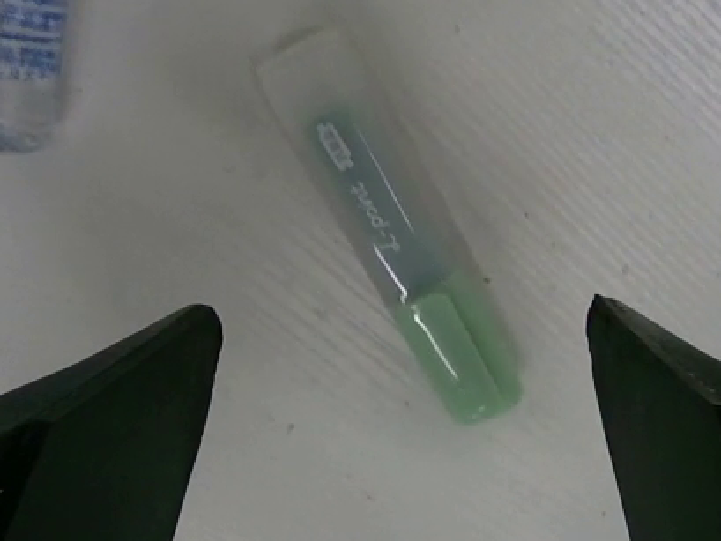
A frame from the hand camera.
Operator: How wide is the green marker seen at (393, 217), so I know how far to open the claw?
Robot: 2.7 cm, roughly.
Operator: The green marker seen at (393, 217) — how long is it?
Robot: Probably 11.6 cm.
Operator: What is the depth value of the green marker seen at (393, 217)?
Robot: 18.3 cm from the camera.
